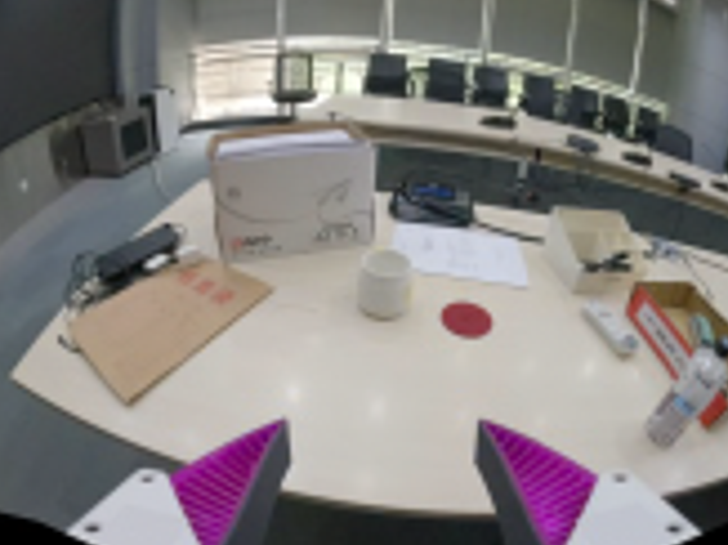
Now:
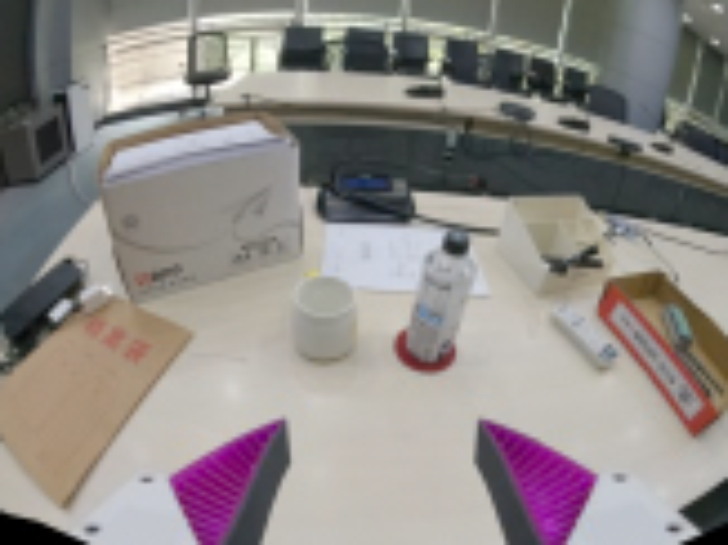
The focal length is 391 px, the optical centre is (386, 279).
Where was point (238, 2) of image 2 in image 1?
[324, 25]
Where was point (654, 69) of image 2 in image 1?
[718, 108]
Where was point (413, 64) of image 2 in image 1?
[492, 98]
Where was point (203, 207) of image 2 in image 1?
[295, 189]
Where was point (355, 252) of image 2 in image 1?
[417, 244]
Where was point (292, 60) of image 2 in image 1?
[376, 86]
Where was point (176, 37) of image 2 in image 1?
[262, 55]
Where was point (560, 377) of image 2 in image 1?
[582, 357]
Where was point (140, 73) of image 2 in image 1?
[227, 86]
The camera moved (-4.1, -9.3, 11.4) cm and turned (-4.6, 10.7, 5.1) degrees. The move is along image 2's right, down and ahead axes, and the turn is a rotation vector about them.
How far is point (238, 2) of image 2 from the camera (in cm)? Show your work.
In image 1: (324, 25)
Lens distortion: too large to triangulate
Depth ≈ 361.9 cm
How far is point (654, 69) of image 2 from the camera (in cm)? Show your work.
In image 1: (718, 108)
Lens distortion: too large to triangulate
Depth ≈ 315.3 cm
